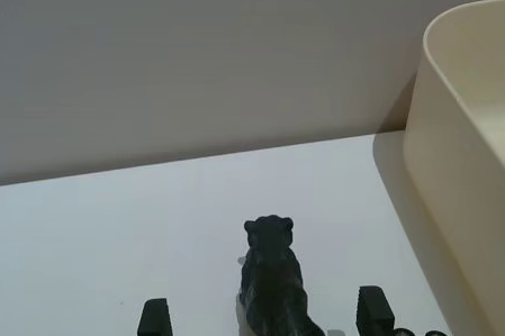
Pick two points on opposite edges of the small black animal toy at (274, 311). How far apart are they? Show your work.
Physical size: about 2.4 cm
Edges: (246, 319), (307, 302)
Size in the image = sqrt((307 - 246)^2 + (319 - 302)^2) = 63 px
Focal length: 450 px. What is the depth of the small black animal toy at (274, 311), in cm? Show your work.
Depth = focal length * physical size / size in the image = 450 * 2.4 / 63 = 17.1 cm
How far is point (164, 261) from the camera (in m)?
0.223
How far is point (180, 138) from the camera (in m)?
0.264
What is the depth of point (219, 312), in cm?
20.7
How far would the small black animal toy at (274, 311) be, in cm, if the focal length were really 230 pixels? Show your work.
Depth = focal length * physical size / size in the image = 230 * 2.4 / 63 = 8.8 cm
